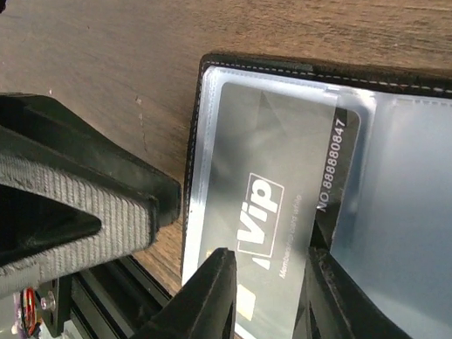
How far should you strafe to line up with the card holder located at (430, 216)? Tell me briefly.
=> About 3.7 cm to the right.
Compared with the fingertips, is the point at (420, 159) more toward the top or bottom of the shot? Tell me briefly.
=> The point at (420, 159) is closer to the top edge than the fingertips.
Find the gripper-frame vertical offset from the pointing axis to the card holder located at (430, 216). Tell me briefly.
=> The card holder located at (430, 216) is 2.3 cm up.
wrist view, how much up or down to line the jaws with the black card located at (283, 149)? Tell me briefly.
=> I'd say 2.5 cm up.
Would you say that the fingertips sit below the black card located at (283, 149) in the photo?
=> Yes.
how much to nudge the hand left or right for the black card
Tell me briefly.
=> 0.4 cm to the right, more or less.
